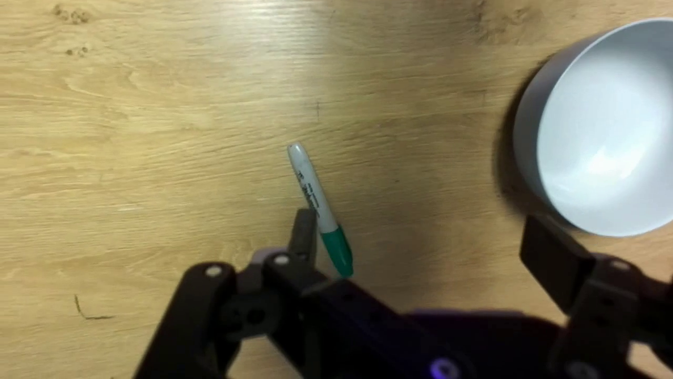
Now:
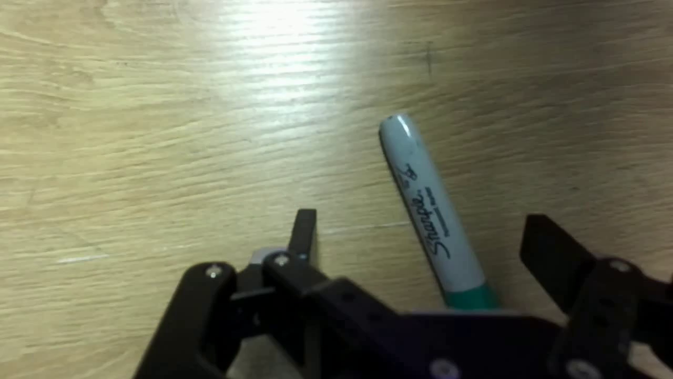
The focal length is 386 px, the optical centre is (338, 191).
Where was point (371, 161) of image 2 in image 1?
[284, 164]
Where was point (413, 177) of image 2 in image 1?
[302, 177]
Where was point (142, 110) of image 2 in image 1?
[156, 133]
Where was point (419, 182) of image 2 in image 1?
[305, 180]
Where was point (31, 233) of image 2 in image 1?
[103, 196]
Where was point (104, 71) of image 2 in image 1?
[133, 112]
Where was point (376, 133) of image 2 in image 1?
[286, 149]
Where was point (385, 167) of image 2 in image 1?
[291, 167]
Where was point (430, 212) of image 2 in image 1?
[310, 195]
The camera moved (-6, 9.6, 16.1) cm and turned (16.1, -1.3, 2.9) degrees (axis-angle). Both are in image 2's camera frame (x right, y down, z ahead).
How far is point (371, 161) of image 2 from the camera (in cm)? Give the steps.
In image 1: (284, 164)
Lens distortion: small
With the camera's turn undone = (284, 164) rotated by (-16.1, 1.3, -2.9) degrees = (293, 276)
Shift in y = 276 − 161 = 115 px
Pixels from centre = 276 − 191 = 85 px
Depth = (focal length × move down − pixels from centre × move ahead) ÷ shift = (386 × 9.6 − 85 × 16.1) ÷ 115 = (3705.6 − 1368.5) ÷ 115 = 2337.1 ÷ 115 = 20.3 cm
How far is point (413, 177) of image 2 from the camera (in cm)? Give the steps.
In image 1: (302, 177)
Lens distortion: small
With the camera's turn undone = (302, 177) rotated by (-16.1, 1.3, -2.9) degrees = (312, 289)
Shift in y = 289 − 177 = 112 px
Pixels from centre = 289 − 191 = 98 px
Depth = (focal length × move down − pixels from centre × move ahead) ÷ shift = (386 × 9.6 − 98 × 16.1) ÷ 112 = (3705.6 − 1577.8) ÷ 112 = 2127.8 ÷ 112 = 19.0 cm
